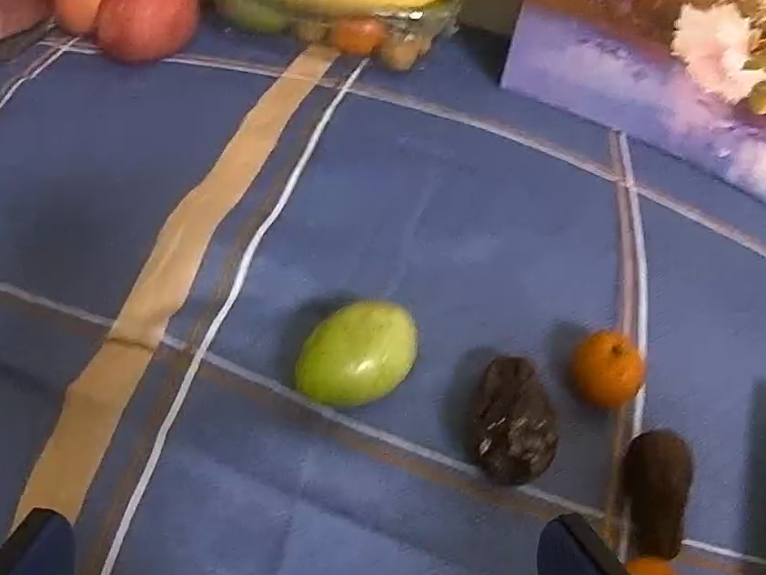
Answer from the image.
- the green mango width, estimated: 4.1 cm
